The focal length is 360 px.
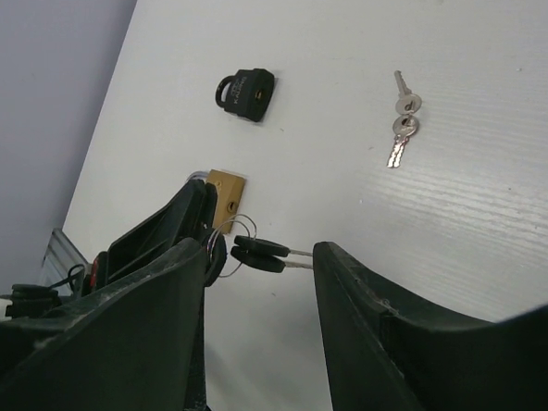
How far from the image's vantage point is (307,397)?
311 millimetres

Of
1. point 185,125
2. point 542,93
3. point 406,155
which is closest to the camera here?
point 542,93

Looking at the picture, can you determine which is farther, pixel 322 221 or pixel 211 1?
pixel 211 1

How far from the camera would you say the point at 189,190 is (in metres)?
0.20

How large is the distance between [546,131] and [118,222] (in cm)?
55.9

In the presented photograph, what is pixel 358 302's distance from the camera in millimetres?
82

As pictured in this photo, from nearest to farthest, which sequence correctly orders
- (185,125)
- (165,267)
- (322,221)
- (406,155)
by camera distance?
1. (165,267)
2. (406,155)
3. (322,221)
4. (185,125)

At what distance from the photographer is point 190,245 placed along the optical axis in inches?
4.92

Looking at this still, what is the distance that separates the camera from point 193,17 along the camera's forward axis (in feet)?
1.81

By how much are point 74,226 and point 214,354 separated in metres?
0.47

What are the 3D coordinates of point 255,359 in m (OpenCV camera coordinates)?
(-0.019, 0.150, 0.355)

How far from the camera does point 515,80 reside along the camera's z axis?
0.25 metres

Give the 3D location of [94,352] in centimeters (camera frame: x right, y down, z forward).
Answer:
(-2.6, 2.1, 5.2)

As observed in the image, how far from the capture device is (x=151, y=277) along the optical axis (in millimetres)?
94

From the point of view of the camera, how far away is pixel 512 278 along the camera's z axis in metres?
0.23

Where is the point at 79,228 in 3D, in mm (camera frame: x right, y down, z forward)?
(-376, 44, 688)

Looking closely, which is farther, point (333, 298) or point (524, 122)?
point (524, 122)

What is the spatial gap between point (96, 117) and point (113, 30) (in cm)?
18.0

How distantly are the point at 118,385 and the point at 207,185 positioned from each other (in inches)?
5.97

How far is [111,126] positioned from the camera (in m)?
0.67

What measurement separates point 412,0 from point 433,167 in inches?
6.08

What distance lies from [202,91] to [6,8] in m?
0.41

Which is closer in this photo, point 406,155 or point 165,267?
point 165,267
